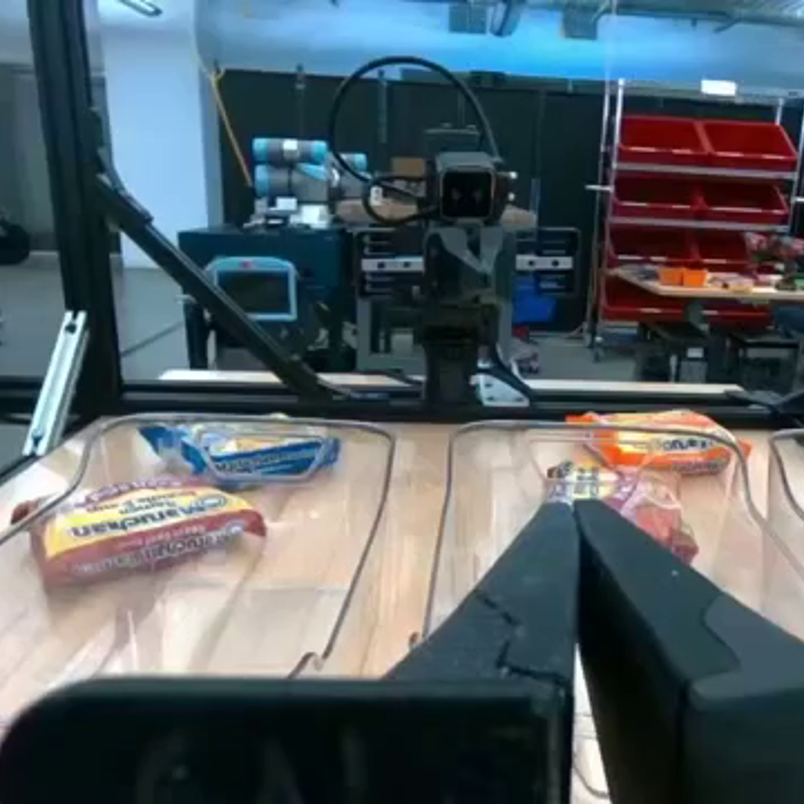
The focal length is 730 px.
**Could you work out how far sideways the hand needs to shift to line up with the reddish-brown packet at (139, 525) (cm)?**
left by 23.3 centimeters

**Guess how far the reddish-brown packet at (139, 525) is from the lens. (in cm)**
approx. 44.6 centimeters

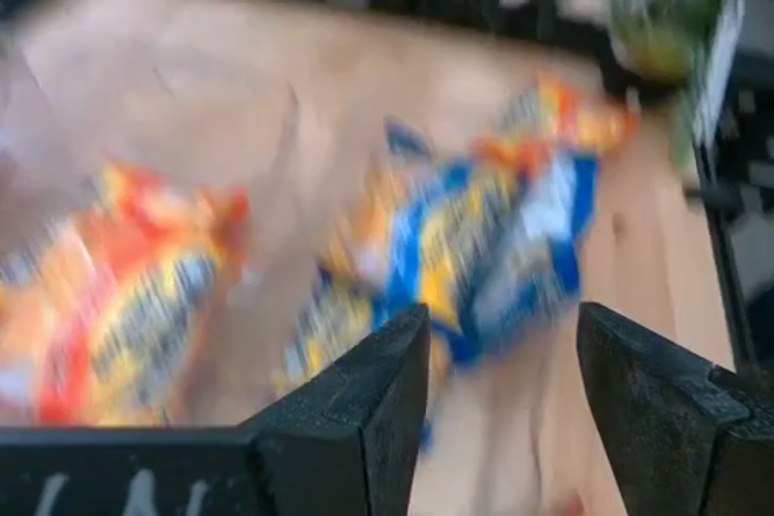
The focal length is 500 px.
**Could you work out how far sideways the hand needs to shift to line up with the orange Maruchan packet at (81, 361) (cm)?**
left by 21.4 centimeters

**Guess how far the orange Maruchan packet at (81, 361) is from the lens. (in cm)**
approx. 26.2 centimeters

